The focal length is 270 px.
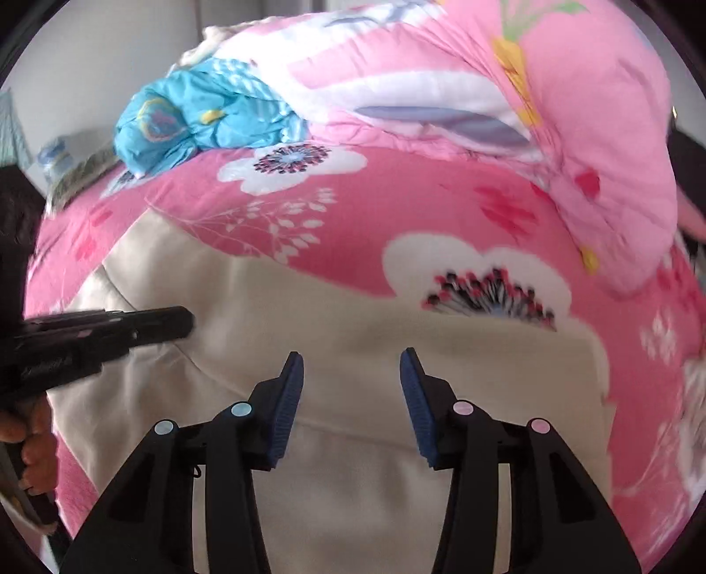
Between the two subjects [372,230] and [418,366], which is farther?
[372,230]

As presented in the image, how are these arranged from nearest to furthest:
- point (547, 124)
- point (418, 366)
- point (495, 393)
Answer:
point (418, 366) < point (495, 393) < point (547, 124)

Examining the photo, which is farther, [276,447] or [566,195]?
[566,195]

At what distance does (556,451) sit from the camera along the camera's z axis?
48 mm

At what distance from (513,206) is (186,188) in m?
0.460

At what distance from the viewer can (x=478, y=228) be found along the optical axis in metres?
0.241

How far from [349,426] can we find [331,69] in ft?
1.284

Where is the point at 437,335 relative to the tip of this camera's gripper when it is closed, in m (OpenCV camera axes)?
(0.052, -0.008, 0.034)

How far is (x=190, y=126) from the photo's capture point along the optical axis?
0.359 meters

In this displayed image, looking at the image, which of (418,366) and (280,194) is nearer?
(418,366)

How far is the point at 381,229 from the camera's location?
0.239 meters

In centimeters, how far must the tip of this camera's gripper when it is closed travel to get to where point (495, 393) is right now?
8.8

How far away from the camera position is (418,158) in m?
0.343

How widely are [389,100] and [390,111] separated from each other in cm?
1.9

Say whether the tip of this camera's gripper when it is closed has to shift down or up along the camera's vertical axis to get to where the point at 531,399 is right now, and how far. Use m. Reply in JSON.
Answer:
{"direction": "down", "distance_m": 0.032}

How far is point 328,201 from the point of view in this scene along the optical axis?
273 millimetres

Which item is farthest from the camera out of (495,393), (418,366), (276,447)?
(495,393)

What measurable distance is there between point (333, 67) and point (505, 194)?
279 mm

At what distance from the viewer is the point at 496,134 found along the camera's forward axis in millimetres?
279

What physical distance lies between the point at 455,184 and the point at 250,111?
35.1 cm

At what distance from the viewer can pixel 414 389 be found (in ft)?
0.292

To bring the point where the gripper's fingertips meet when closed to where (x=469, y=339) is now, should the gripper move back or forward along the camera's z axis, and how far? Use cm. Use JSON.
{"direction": "forward", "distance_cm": 3.1}

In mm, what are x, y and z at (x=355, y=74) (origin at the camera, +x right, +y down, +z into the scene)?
(4, -279, 265)

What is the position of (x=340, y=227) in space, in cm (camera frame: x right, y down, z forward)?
(-1.1, -5.8, 24.2)

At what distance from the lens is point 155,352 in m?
0.141

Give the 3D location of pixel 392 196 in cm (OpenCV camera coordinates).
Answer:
(4.3, -10.1, 27.7)

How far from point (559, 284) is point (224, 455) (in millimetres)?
270
